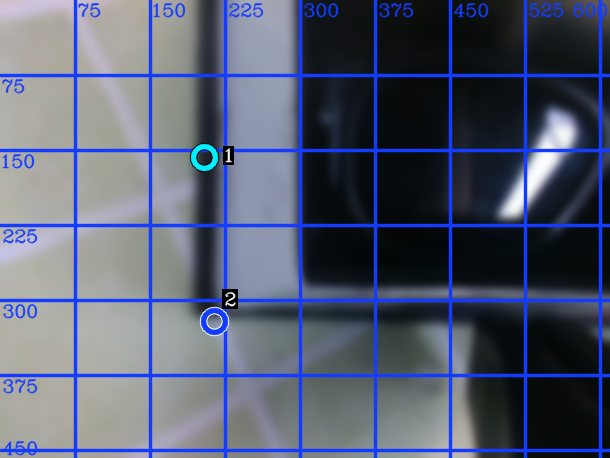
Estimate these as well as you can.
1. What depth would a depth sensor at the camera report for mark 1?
0.119 metres
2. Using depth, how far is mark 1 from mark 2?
0.034 metres
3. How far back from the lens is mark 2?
0.113 metres
